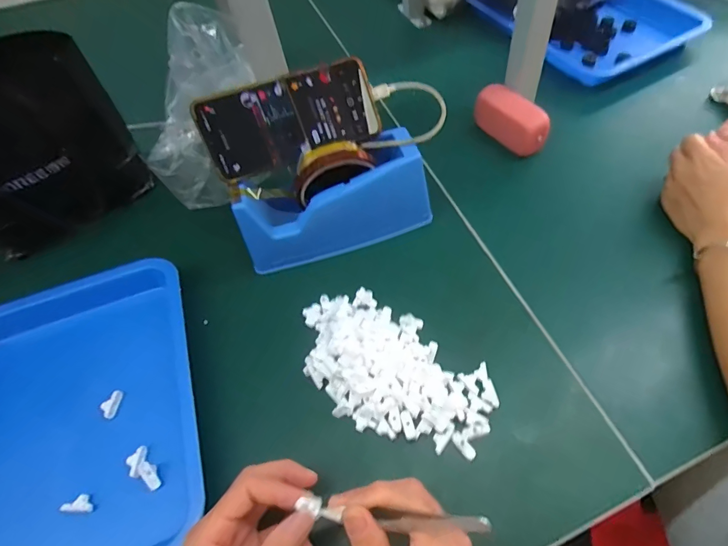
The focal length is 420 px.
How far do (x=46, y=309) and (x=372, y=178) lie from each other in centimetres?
35.3

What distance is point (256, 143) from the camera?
0.420 metres

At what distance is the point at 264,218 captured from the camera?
42.4 centimetres

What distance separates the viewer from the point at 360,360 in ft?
1.217

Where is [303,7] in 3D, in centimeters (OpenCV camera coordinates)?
(-11.2, -51.4, 82.7)

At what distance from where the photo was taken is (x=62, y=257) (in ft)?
1.786

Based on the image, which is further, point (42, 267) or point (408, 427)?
point (42, 267)

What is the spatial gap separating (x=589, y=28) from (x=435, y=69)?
0.887ft

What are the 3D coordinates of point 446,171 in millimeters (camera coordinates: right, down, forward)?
(115, -139, 566)

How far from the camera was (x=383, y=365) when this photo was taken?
1.215 feet

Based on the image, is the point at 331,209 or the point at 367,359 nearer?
the point at 367,359

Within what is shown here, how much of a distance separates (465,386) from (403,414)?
0.059 metres

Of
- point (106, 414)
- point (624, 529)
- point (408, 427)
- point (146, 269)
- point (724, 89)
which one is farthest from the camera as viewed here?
point (624, 529)

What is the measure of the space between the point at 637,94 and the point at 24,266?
82.0cm

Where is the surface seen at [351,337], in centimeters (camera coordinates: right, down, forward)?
(-1.0, 5.9, 38.7)

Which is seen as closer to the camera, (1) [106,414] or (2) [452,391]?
(2) [452,391]

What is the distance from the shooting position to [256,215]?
0.413 metres

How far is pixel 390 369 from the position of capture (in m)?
0.367

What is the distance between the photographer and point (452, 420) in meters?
0.342

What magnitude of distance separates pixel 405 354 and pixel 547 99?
0.419 metres

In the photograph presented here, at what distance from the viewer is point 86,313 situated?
18.26 inches

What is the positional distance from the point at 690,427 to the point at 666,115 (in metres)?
0.445

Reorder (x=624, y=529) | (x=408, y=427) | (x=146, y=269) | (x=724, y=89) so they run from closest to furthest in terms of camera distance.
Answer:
(x=408, y=427) < (x=146, y=269) < (x=724, y=89) < (x=624, y=529)
